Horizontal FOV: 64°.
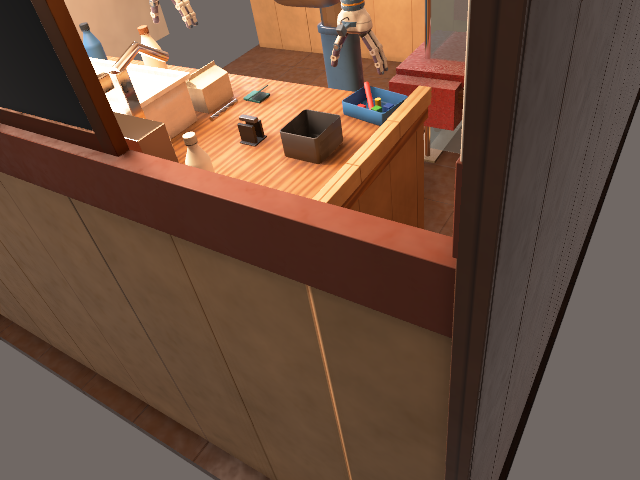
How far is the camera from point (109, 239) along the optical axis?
3.592 ft

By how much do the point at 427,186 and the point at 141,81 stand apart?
1.54 meters

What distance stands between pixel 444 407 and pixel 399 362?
0.336 ft

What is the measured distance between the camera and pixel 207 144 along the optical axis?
1.52 m

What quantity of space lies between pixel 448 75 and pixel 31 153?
70.45 inches

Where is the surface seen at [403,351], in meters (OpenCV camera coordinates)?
(0.123, 0.165, 0.756)

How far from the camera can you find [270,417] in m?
1.26

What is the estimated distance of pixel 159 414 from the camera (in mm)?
1857

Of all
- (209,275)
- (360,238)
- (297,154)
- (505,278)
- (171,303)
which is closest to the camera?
(505,278)

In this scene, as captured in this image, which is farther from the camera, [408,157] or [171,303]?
[408,157]

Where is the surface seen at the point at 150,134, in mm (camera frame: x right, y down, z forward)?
(-312, -194, 942)

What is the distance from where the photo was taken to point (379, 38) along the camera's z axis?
150.53 inches

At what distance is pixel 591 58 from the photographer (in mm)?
735

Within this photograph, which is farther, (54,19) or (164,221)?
(164,221)

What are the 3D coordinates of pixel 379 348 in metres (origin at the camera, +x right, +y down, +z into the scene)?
(0.091, 0.167, 0.787)

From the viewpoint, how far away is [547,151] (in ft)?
2.01

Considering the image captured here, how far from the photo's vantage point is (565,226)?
45.01 inches

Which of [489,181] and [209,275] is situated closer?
[489,181]

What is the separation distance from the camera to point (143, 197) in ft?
2.89

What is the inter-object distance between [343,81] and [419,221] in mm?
797

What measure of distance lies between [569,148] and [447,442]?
496 mm

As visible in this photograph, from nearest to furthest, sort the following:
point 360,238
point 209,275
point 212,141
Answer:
point 360,238, point 209,275, point 212,141
